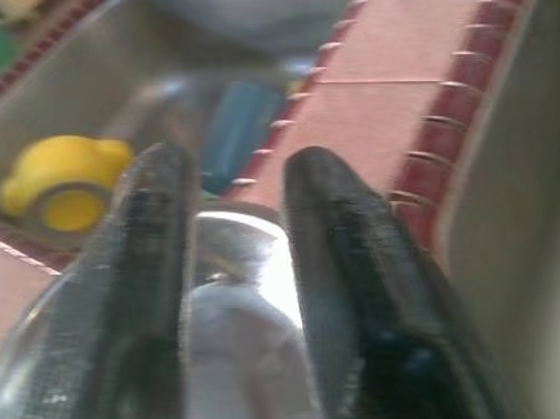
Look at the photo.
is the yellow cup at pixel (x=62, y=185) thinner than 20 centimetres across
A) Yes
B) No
A
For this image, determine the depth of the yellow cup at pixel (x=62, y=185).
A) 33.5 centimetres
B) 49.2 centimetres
B
